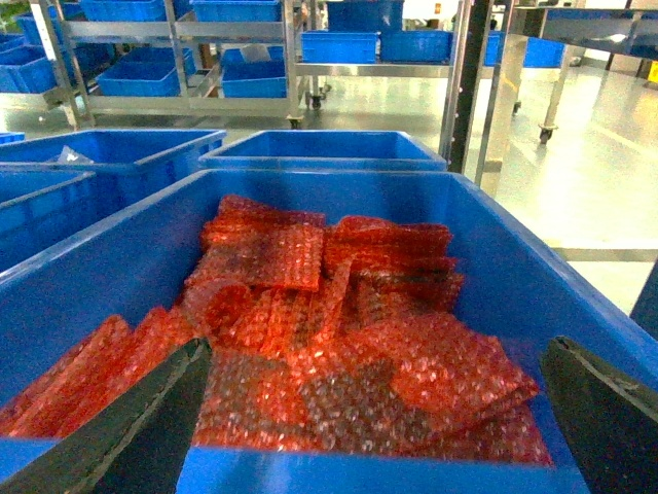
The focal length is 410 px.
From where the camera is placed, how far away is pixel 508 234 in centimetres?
33.1

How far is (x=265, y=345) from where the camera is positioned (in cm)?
31.8

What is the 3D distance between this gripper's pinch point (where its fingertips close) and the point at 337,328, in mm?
229

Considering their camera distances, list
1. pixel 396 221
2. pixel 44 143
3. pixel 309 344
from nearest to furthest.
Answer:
pixel 309 344 → pixel 396 221 → pixel 44 143

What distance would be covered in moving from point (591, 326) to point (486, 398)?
0.240 feet

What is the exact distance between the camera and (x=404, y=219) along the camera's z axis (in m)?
0.570

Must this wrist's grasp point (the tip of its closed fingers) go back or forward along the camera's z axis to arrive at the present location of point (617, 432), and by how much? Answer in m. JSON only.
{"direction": "back", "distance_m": 0.023}

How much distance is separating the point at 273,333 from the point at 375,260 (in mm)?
161

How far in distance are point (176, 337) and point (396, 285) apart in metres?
0.238

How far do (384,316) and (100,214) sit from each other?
42.5cm

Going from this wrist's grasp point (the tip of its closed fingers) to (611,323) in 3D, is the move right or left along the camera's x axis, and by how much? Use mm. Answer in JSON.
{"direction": "right", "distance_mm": 125}

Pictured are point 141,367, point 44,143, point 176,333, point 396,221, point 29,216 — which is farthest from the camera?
point 44,143

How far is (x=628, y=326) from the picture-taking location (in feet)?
0.653

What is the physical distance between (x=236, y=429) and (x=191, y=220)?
1.009 feet

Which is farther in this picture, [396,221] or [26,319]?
[396,221]

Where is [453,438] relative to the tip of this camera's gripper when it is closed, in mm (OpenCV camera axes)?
(59, 82, 135)

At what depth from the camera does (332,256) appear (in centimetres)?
45.7

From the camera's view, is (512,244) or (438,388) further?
(512,244)

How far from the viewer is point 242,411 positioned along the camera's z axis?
0.243 m

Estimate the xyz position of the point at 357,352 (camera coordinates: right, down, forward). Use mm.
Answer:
(15, 68, 290)

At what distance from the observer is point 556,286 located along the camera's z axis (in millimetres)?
248

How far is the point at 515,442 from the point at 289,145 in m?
0.872

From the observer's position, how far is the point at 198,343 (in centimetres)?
9.5

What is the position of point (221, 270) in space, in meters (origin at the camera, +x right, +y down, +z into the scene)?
(-0.118, 0.015, 0.430)

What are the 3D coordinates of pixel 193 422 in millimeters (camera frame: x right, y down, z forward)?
(-32, 38, 93)

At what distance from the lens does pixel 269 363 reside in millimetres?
291

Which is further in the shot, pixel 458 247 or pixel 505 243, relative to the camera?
pixel 458 247
